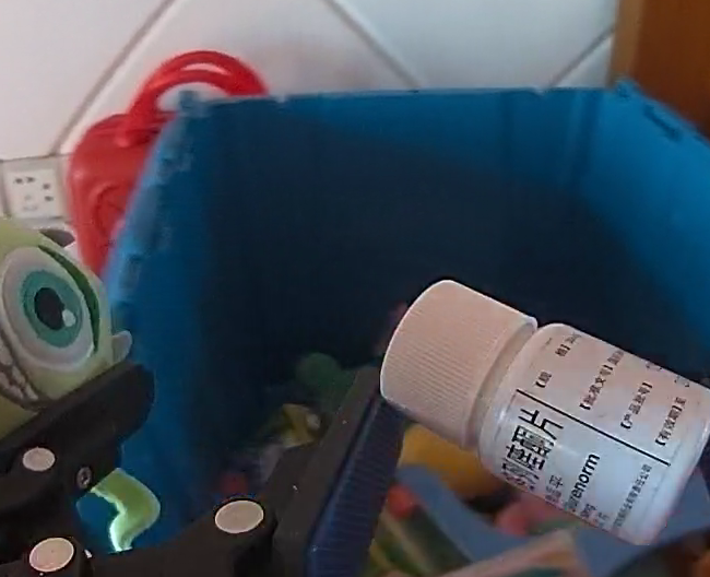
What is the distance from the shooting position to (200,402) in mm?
401

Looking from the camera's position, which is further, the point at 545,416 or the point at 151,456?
the point at 151,456

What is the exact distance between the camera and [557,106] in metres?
0.571

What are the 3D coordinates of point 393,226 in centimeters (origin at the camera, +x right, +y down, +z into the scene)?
(3.5, -5.5, 60.8)

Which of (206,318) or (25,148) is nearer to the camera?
(206,318)

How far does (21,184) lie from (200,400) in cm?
51.4

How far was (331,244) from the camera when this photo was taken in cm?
61.1

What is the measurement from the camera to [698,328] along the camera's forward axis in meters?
0.443

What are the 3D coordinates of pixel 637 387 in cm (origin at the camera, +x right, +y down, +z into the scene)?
(3.9, 1.5, 8.8)

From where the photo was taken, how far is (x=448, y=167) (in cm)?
58.9

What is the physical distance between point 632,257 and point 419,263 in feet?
0.644

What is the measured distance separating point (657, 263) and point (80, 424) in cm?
46.5

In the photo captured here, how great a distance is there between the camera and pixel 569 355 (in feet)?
0.308

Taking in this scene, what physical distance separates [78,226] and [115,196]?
0.068 meters

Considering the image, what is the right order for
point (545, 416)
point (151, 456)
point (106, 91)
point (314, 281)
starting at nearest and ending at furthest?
1. point (545, 416)
2. point (151, 456)
3. point (314, 281)
4. point (106, 91)

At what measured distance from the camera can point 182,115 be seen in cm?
48.6

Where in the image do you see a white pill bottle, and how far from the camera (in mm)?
(551, 413), 91 mm

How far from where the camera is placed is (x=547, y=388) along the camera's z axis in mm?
92
